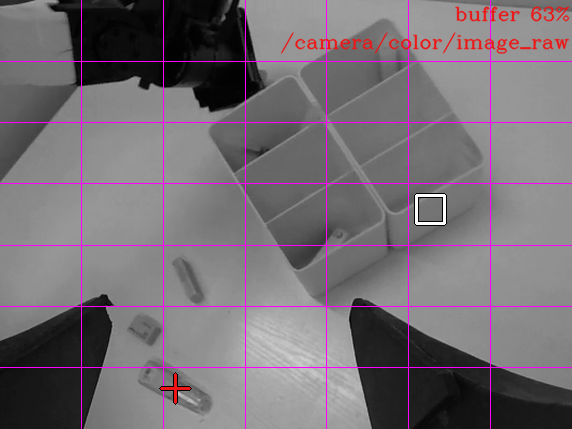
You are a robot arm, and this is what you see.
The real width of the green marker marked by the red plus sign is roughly 29 millimeters.
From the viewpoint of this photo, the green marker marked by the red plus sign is 424 millimeters away.
